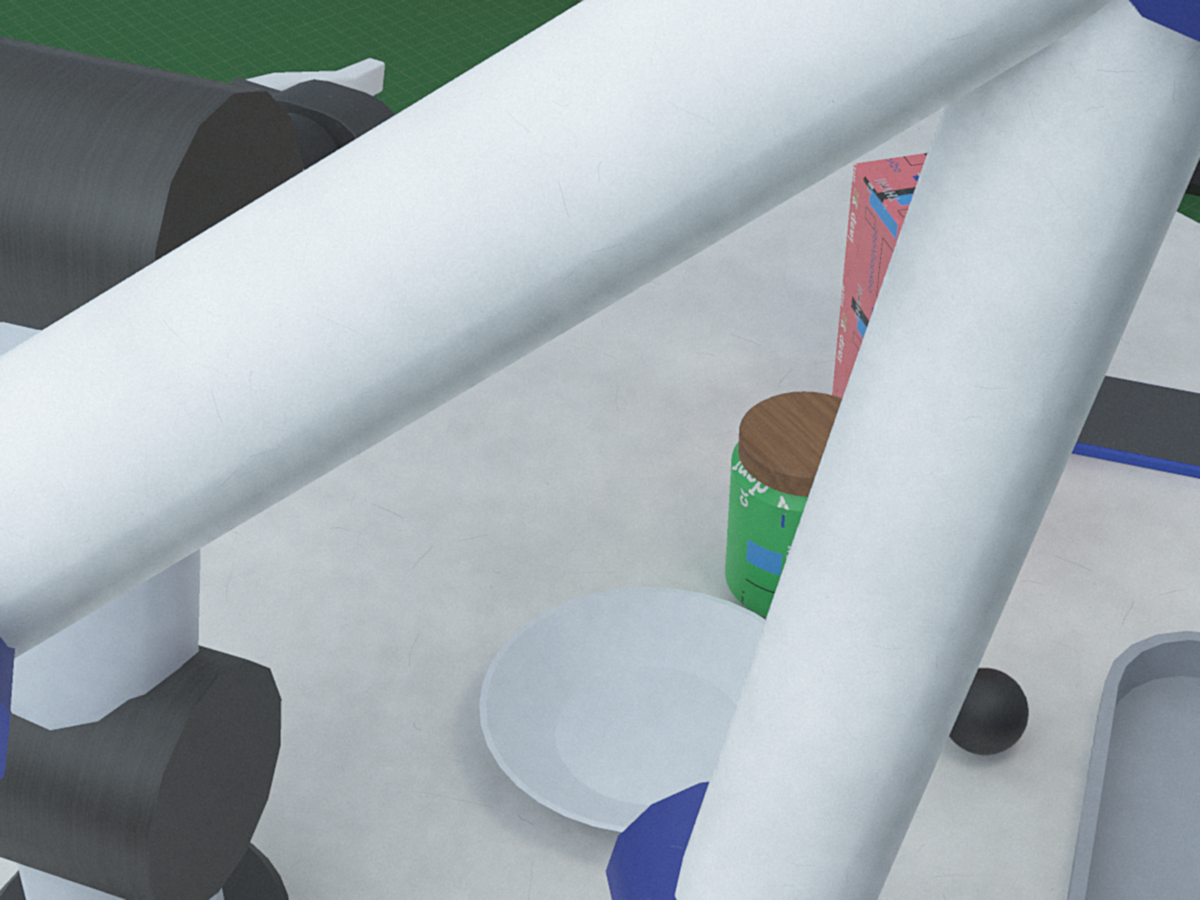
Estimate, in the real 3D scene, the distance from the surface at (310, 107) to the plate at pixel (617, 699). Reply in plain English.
approx 32.3 cm
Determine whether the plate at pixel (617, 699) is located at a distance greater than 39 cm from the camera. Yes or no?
Yes.
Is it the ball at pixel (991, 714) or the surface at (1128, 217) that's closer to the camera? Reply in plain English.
It's the surface at (1128, 217).
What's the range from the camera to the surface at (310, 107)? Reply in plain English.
Estimated at 81.7 cm.
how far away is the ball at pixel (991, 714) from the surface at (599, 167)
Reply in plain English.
Around 57.1 cm.
